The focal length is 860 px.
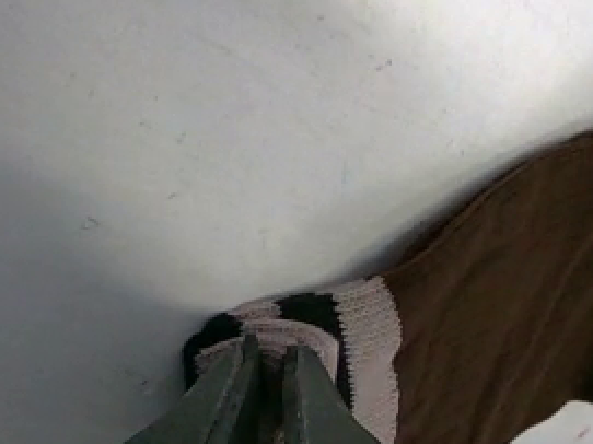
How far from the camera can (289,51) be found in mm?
144

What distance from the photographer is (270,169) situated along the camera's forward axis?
150 millimetres

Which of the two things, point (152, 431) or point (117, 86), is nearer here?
point (152, 431)

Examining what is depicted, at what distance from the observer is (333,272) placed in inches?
6.65

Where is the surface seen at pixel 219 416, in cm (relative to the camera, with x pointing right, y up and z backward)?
(-1.0, -2.4, -10.7)

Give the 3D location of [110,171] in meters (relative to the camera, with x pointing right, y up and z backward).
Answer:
(-0.028, 0.008, -0.132)

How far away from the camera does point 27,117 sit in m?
0.12

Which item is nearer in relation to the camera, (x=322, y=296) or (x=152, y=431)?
(x=152, y=431)

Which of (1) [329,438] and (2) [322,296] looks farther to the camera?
(2) [322,296]

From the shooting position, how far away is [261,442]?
5.86 inches

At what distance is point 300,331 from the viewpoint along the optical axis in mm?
157

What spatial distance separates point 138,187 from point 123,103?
0.045ft

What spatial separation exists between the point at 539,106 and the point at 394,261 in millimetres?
48

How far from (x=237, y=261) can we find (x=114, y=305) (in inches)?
0.94

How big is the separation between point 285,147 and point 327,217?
1.8 cm

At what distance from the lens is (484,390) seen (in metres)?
0.20

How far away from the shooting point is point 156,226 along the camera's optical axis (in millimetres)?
140

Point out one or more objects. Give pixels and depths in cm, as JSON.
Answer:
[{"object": "dark brown sock", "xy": [591, 243], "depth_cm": 20.6}]
